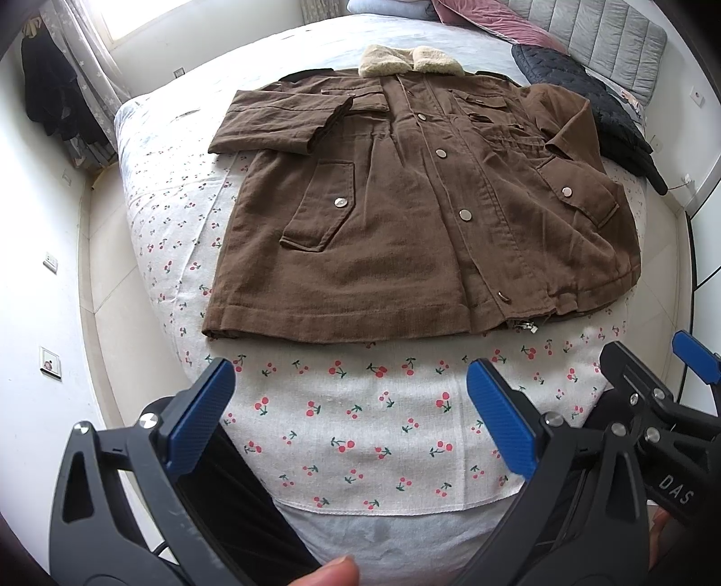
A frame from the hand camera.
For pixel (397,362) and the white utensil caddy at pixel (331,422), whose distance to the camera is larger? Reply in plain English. I'd need a view that shows the white utensil caddy, and this one doesn't.
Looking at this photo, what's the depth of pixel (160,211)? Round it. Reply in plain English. From the lens, pixel (160,211) is about 34 cm away.
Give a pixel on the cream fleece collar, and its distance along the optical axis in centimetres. (410,61), 52 cm
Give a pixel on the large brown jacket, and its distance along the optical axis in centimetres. (405,212), 29 cm
